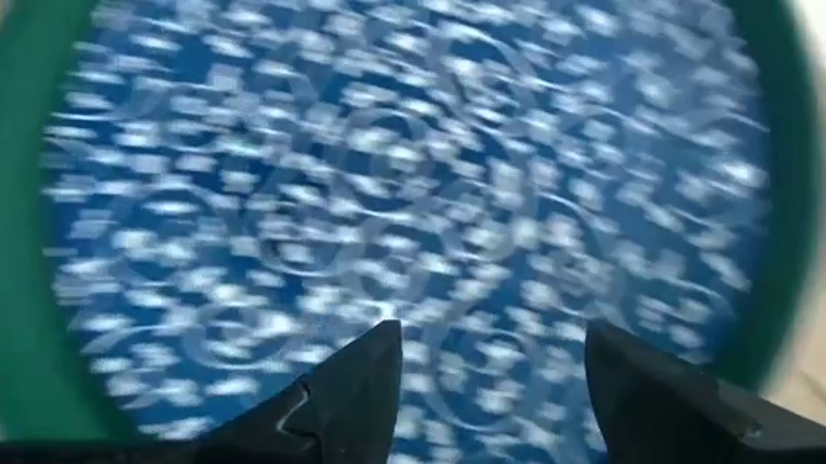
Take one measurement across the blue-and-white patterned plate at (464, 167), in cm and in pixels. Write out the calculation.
Physical size ~ 20.5 cm
Edge pixels: (54, 261), (755, 261)
Size in the image = 755 - 54 = 701 px
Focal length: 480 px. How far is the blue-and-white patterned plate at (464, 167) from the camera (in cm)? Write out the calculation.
Distance from the camera = focal length * physical size / size in the image = 480 * 20.5 / 701 = 14.0 cm
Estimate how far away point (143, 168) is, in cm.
15.1
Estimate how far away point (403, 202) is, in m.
0.147
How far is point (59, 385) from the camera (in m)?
0.134
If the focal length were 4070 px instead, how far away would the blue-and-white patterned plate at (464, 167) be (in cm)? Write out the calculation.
Distance from the camera = focal length * physical size / size in the image = 4070 * 20.5 / 701 = 119.0 cm
